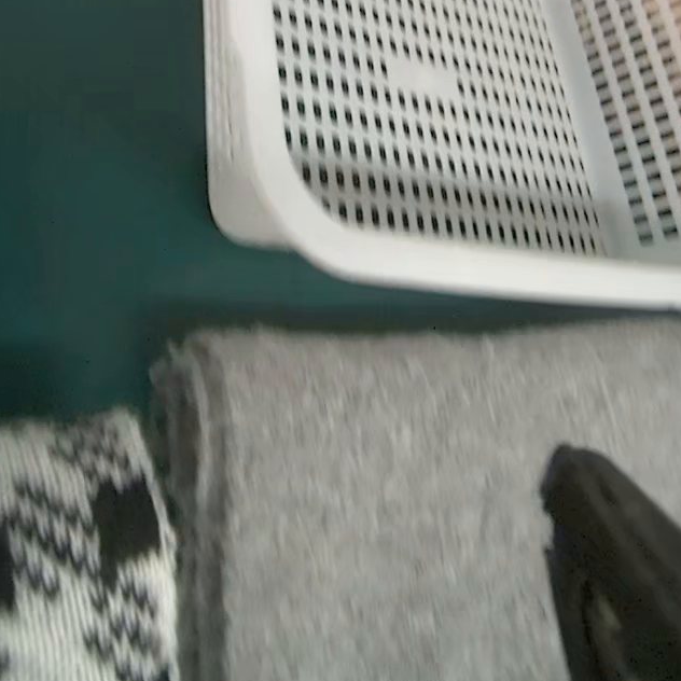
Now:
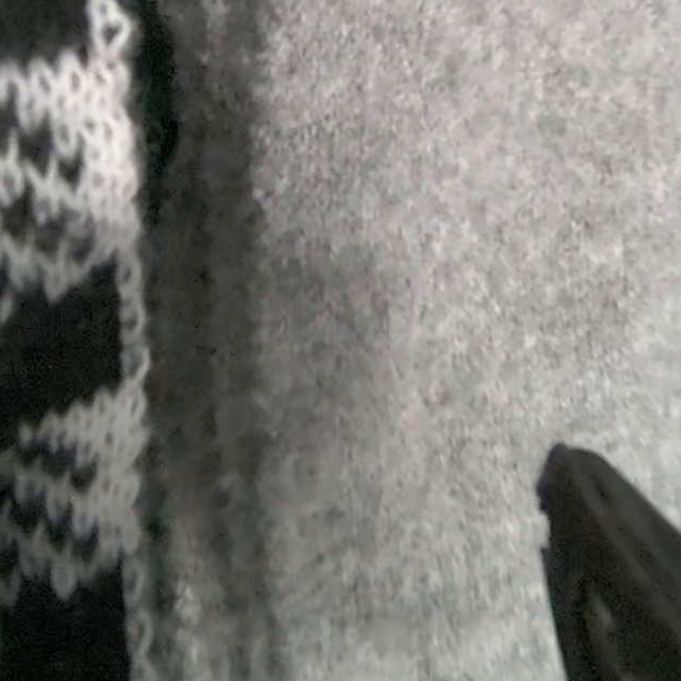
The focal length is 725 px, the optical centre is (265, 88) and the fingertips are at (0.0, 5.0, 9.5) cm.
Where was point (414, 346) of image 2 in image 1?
out of view
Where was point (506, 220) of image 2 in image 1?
[364, 605]
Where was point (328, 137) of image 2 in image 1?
[260, 567]
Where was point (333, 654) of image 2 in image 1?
out of view
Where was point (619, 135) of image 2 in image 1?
[423, 543]
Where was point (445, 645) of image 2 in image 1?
out of view
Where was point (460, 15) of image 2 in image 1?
[326, 486]
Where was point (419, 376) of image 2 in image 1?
out of view
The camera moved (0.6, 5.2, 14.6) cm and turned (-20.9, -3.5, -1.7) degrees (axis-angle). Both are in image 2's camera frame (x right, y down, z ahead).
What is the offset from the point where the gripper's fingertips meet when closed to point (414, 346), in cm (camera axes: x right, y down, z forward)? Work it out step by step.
In image 1: out of view, so can't triangulate
Estimated depth ≈ 13.3 cm
Right of the camera ≈ 2.7 cm
Down from the camera ≈ 4.4 cm
Offset = (right, down, depth) - fingertips = (2.7, 4.4, 13.3) - (0.0, 5.0, 9.5) = (2.7, -0.6, 3.8) cm
Between the fingers? no
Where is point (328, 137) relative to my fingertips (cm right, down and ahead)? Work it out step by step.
In image 1: (260, 567)
Lens distortion: small, but non-square pixels can throw off triangulation
Estimated depth ≈ 12.5 cm
Right of the camera = (x - centre x) · depth / focal length = (328 - 265) · 12.5 / 725 = 1.1 cm
Down from the camera = (y - centre y) · depth / focal length = (137 - 88) · 12.5 / 725 = 0.8 cm
Offset = (right, down, depth) - fingertips = (1.1, 0.8, 12.5) - (0.0, 5.0, 9.5) = (1.1, -4.2, 3.0) cm
Between the fingers? no
